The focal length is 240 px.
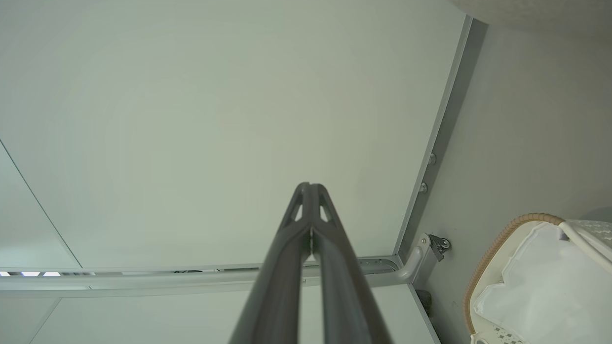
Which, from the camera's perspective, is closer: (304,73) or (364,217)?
(304,73)

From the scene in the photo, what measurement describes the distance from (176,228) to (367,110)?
69.9 cm

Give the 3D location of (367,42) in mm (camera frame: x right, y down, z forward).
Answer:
(144, -303, 561)

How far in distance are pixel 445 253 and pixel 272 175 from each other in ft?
1.953

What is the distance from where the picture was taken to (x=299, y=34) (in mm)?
543

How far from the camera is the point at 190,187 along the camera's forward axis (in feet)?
2.325

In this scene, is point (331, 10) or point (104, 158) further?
point (104, 158)

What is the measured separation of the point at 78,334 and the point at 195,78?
0.763 metres

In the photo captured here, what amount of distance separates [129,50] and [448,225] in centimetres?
96.8

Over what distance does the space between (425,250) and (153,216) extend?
0.853 metres

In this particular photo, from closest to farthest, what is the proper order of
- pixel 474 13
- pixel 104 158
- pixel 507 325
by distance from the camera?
pixel 474 13 < pixel 507 325 < pixel 104 158

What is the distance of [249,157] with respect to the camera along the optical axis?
0.684 m

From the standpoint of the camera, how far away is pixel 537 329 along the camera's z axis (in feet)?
1.333

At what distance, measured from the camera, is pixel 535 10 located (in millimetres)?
200

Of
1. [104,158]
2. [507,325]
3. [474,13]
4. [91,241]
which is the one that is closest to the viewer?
[474,13]

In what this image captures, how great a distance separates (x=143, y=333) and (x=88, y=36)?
75.7 cm

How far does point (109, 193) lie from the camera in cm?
68.7

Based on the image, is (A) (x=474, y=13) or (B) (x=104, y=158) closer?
(A) (x=474, y=13)

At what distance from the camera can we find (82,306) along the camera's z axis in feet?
2.242

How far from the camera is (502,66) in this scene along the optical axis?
1.772ft

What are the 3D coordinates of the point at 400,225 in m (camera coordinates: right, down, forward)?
(0.341, 0.195, 0.880)

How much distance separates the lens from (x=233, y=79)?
0.578 metres

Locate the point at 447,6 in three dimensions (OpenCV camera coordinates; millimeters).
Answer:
(319, -374, 530)
